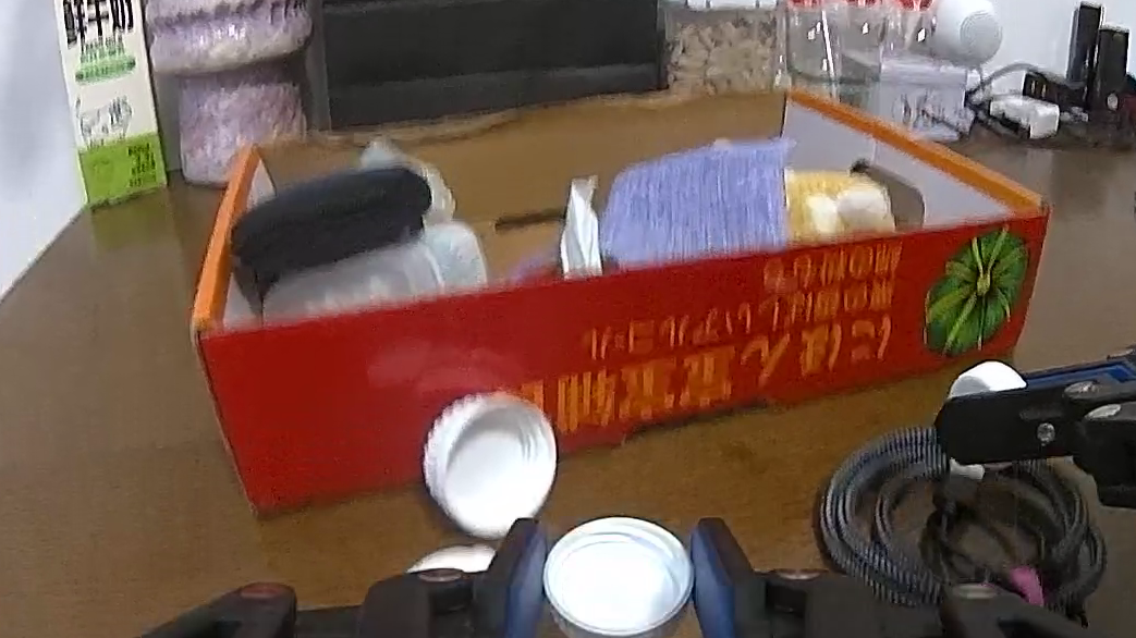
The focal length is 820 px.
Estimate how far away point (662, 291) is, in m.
0.255
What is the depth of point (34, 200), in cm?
62.4
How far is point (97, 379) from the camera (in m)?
0.325
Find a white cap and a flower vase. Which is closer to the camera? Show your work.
White cap: at (492, 448), depth ~ 24.6 cm
Flower vase: at (226, 10), depth ~ 50.0 cm
Comparison: 24.6 < 50.0
Closer to the camera: white cap
